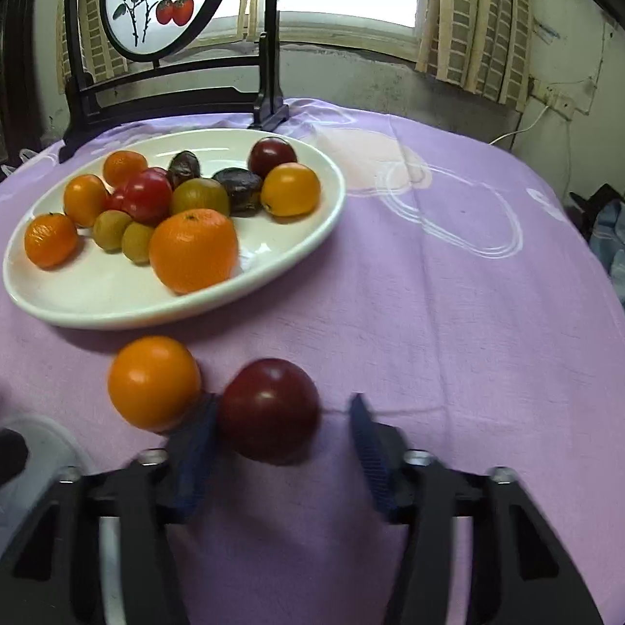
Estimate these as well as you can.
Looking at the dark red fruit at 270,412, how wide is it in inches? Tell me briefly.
I'd estimate 1.4 inches.
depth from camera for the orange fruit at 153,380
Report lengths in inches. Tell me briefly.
3.9 inches, roughly.
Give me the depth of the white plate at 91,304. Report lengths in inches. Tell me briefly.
I'd estimate 5.7 inches.
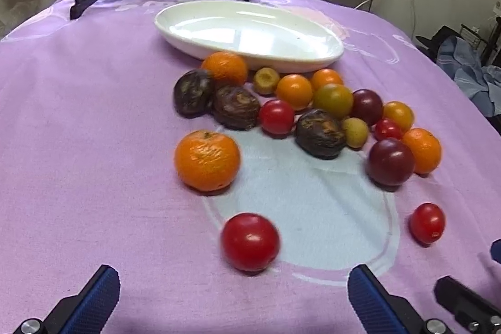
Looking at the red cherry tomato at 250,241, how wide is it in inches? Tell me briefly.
I'd estimate 1.2 inches.
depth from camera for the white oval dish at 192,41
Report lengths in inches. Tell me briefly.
9.8 inches, roughly.
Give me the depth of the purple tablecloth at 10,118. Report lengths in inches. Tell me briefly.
I'd estimate 8.1 inches.
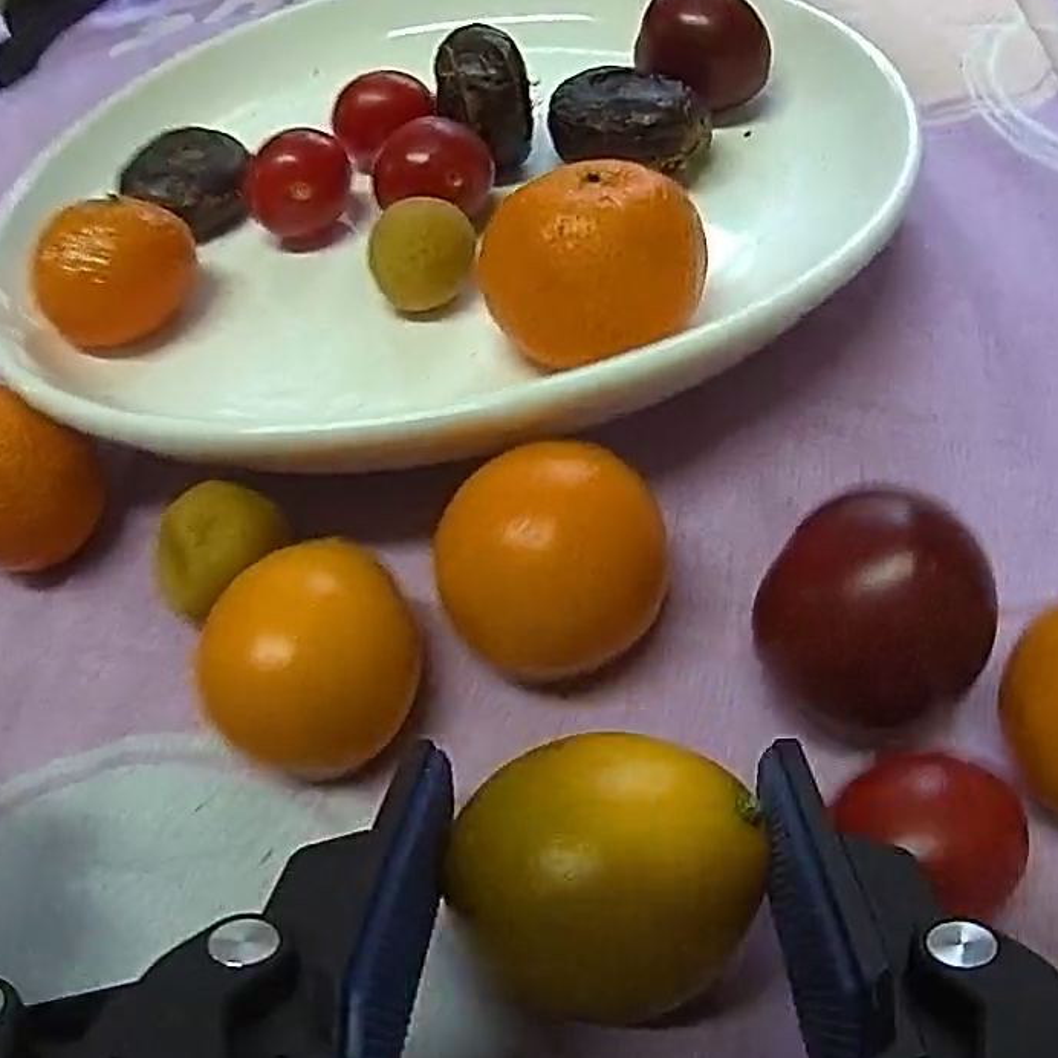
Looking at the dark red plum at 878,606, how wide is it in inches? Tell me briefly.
I'd estimate 1.4 inches.
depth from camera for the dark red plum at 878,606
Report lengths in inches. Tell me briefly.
5.0 inches, roughly.
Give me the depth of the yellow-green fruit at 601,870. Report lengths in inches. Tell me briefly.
I'd estimate 4.1 inches.
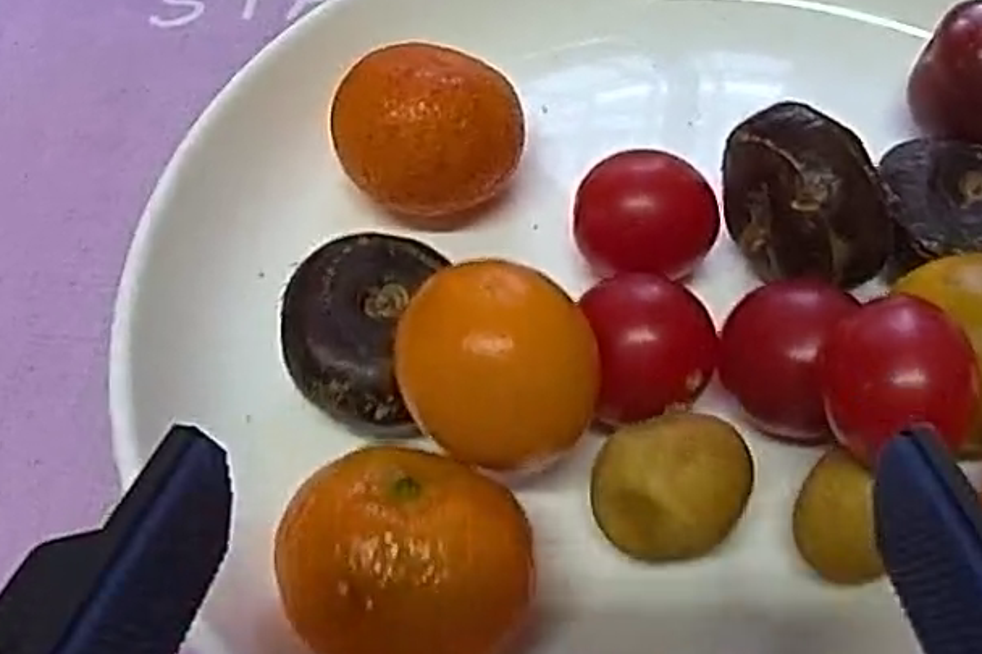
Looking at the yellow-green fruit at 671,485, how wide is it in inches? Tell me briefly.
I'd estimate 1.2 inches.
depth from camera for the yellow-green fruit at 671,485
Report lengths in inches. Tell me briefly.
6.4 inches, roughly.
